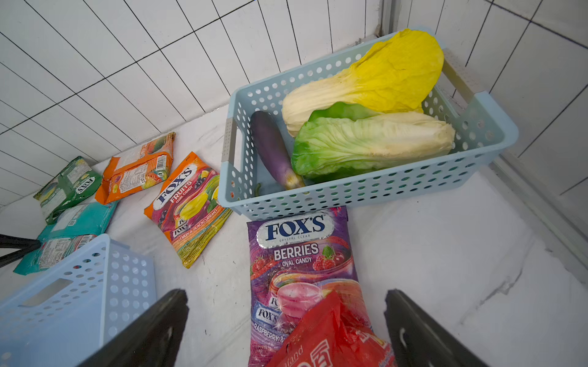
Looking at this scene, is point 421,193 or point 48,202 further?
point 48,202

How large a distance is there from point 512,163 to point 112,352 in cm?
42.1

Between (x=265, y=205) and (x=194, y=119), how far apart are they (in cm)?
35.4

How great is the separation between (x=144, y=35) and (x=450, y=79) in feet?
1.658

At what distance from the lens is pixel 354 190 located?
23.1cm

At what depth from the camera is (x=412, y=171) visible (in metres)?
0.203

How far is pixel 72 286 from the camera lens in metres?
0.292

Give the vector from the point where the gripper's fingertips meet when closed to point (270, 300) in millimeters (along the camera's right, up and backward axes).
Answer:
(-18, -73, -139)

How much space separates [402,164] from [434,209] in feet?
0.264

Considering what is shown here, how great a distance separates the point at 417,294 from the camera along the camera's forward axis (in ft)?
0.697

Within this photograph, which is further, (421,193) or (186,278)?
(186,278)

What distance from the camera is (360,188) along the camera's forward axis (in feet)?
0.750

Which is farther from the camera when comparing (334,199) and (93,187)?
(93,187)

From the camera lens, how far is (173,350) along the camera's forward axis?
0.281 feet

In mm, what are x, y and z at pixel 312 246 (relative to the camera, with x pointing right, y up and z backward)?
(32, -68, -240)

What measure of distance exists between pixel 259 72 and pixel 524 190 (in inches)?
19.16

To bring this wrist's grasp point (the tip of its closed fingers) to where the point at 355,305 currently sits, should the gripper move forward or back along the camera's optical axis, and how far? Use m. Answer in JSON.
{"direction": "forward", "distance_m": 0.113}

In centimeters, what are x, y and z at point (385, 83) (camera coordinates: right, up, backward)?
(11.9, 11.2, -24.4)

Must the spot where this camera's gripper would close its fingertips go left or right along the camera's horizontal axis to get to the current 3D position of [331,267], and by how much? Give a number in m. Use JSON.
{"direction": "right", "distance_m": 0.050}

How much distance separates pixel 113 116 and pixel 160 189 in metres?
0.262

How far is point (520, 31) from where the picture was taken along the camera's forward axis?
0.236 m

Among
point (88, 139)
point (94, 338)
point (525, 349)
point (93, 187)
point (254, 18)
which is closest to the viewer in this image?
point (525, 349)

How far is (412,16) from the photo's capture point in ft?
1.288

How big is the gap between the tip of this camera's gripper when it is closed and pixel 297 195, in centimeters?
14.2

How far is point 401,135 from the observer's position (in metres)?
0.215

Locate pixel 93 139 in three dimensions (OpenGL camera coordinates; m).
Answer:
(-0.495, 0.106, -0.530)

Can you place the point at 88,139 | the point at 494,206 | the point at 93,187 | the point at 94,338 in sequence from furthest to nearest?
the point at 88,139 > the point at 93,187 > the point at 94,338 > the point at 494,206
